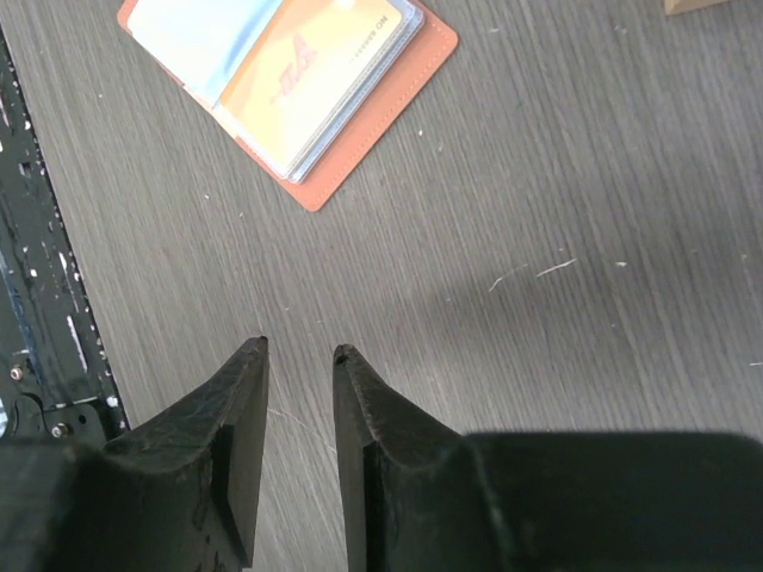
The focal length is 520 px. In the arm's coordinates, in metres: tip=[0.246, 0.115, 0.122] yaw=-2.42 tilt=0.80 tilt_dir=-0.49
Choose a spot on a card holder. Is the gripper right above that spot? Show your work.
Card holder: pixel (330, 161)
Going straight down, the gripper lands at: (380, 299)
Error right in the picture ~ -0.025 m
Error up in the picture ~ 0.067 m
Picture right, in the arm's axes = (cos(yaw), sin(yaw)) = (cos(-2.42), sin(-2.42)) = (-0.751, -0.661)
Picture up, in the arm's axes = (-sin(yaw), cos(yaw)) = (0.661, -0.751)
Move = error right * picture right + error up * picture up = -0.025 * (-0.751, -0.661) + 0.067 * (0.661, -0.751) = (0.063, -0.034) m
Goal = tip + move = (0.246, 0.115) + (0.063, -0.034) = (0.309, 0.081) m
Length of the move = sqrt(0.063**2 + (-0.034)**2) = 0.072 m
Lined up (within 0.02 m)? 0.072 >= 0.02, so no
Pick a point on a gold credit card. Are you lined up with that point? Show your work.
Gold credit card: pixel (323, 41)
Going straight down, the gripper lands at: (380, 299)
Error right in the picture ~ -0.025 m
Error up in the picture ~ 0.120 m
Picture right, in the arm's axes = (cos(yaw), sin(yaw)) = (cos(-2.42), sin(-2.42)) = (-0.751, -0.661)
Picture up, in the arm's axes = (-sin(yaw), cos(yaw)) = (0.661, -0.751)
Move = error right * picture right + error up * picture up = -0.025 * (-0.751, -0.661) + 0.120 * (0.661, -0.751) = (0.098, -0.074) m
Goal = tip + move = (0.246, 0.115) + (0.098, -0.074) = (0.344, 0.041) m
Length of the move = sqrt(0.098**2 + (-0.074)**2) = 0.123 m
Lined up (within 0.02 m)? 0.123 >= 0.02, so no
